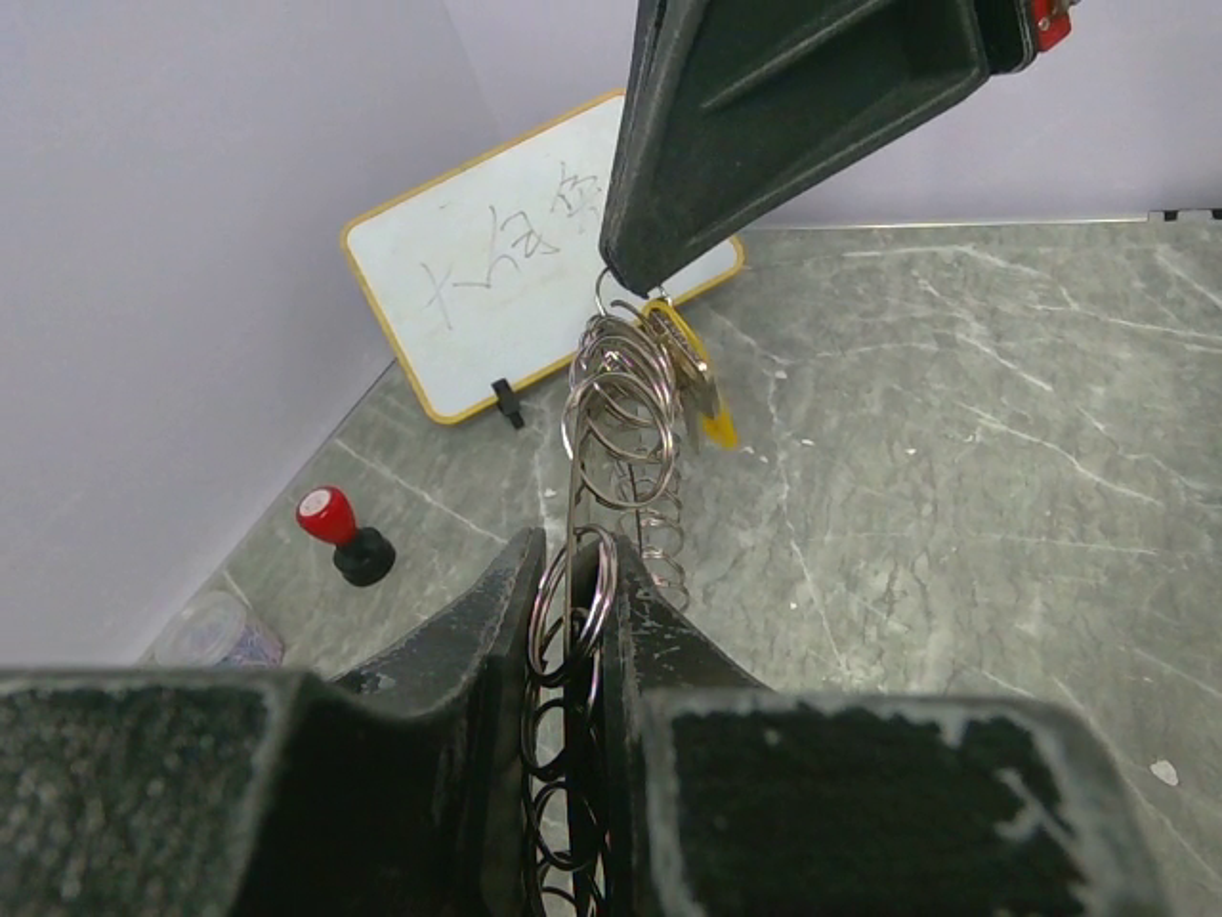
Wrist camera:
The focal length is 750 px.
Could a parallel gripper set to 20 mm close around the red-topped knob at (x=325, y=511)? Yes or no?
no

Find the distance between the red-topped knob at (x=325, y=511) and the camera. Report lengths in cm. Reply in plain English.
Looking through the camera, the red-topped knob at (x=325, y=511) is about 50.5 cm away.

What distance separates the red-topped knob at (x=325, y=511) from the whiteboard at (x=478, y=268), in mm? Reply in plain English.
The Euclidean distance from the red-topped knob at (x=325, y=511) to the whiteboard at (x=478, y=268) measures 254 mm.

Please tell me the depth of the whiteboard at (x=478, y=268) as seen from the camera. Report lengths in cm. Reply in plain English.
The z-distance from the camera to the whiteboard at (x=478, y=268) is 64.0 cm.

